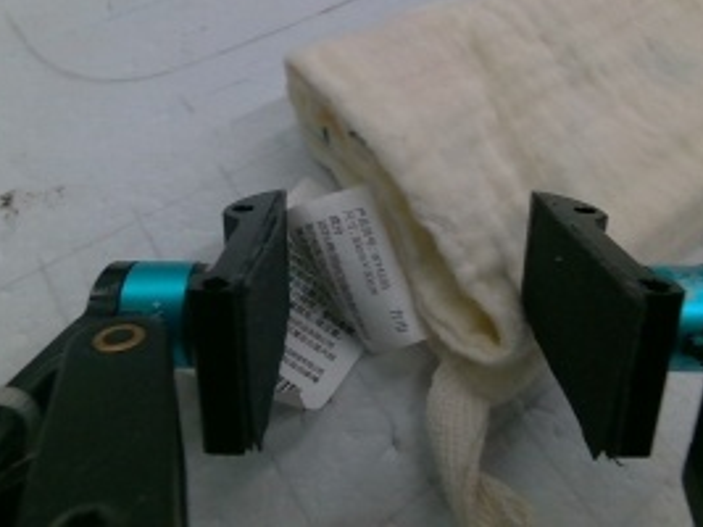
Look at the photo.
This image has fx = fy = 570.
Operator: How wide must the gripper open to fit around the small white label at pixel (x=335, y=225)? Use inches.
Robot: Close to 0.5 inches.
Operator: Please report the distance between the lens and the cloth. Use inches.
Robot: Maybe 4.8 inches.
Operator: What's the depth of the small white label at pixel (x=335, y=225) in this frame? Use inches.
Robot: 4.0 inches or so.
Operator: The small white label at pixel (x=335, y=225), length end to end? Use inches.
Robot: It's 1.1 inches long.
